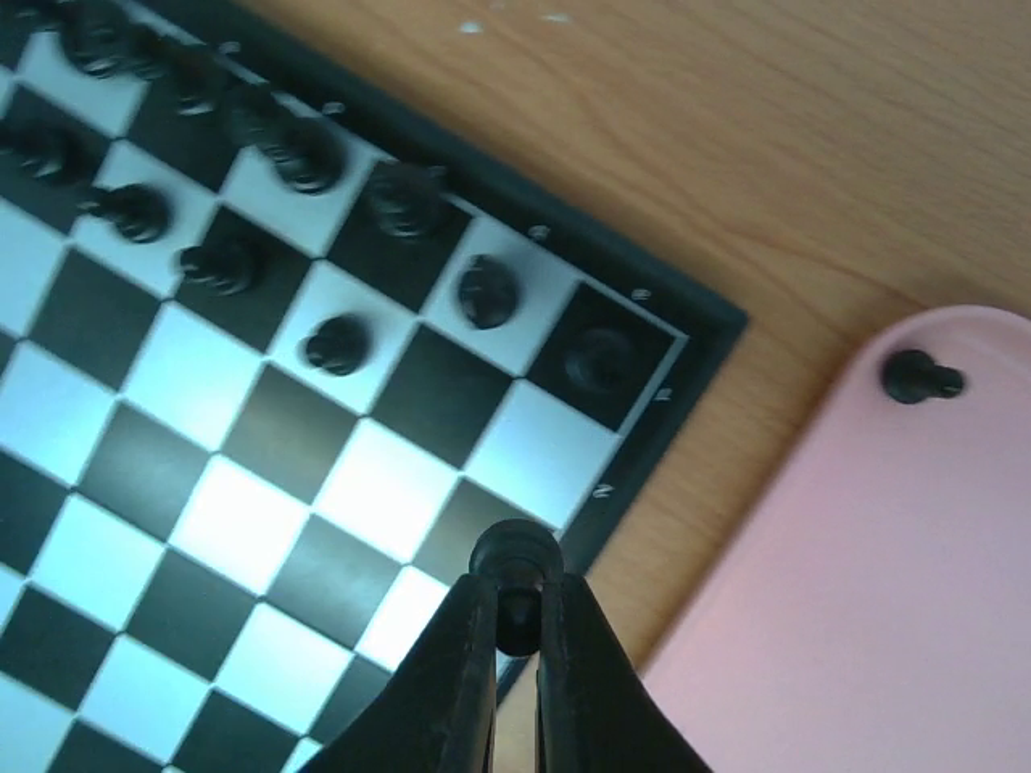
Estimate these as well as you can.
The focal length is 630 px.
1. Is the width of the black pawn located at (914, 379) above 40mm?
Nope
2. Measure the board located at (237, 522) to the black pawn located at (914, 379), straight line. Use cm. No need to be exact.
Estimated: 19cm.
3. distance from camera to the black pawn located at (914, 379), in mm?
Roughly 172mm.
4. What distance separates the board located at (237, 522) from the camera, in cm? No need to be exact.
The board located at (237, 522) sits about 18cm away.
